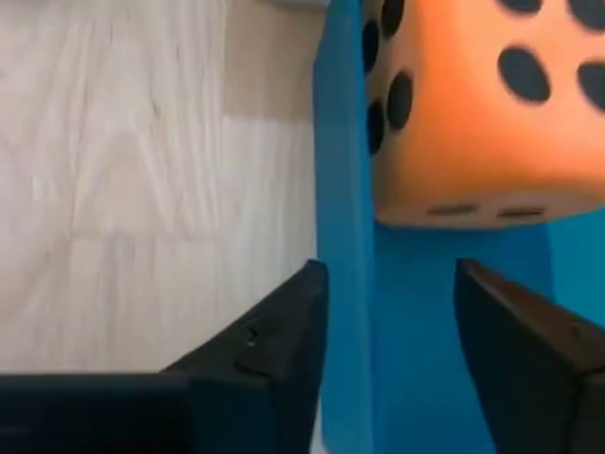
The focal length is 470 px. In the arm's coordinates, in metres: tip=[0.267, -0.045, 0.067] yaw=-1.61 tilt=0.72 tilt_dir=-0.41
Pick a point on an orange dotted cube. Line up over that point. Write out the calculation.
Orange dotted cube: pixel (513, 74)
Spot straight below the gripper: (383, 280)
Gap right in the image ~ 0.025 m
Gap up in the image ~ 0.048 m
Image right, in the arm's axes = (cos(yaw), sin(yaw)) = (cos(-1.61), sin(-1.61)) = (-0.039, -0.999)
Image up, in the arm's axes = (-sin(yaw), cos(yaw)) = (0.999, -0.039)
Move = gap right * image right + gap up * image up = 0.025 * (-0.039, -0.999) + 0.048 * (0.999, -0.039) = (0.047, -0.027) m
Target = tip + move = (0.267, -0.045) + (0.047, -0.027) = (0.314, -0.072) m
Length of the move = sqrt(0.047**2 + (-0.027)**2) = 0.054 m
Lined up already (within 0.02 m)? 0.054 >= 0.02, so no
